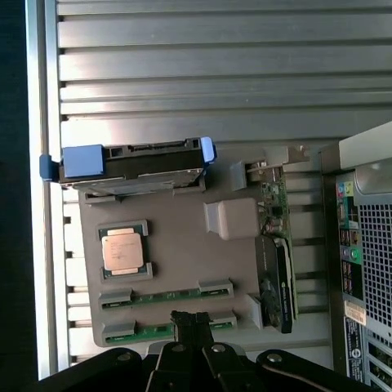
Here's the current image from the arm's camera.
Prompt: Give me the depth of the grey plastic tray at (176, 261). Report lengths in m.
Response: 0.36 m.

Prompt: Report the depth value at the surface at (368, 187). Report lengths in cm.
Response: 32 cm.

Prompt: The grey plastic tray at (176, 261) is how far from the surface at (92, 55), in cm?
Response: 26 cm.

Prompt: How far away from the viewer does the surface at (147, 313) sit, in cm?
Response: 36 cm.

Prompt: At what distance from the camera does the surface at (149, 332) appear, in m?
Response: 0.34 m.

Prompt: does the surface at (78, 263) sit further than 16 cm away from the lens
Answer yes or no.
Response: Yes.

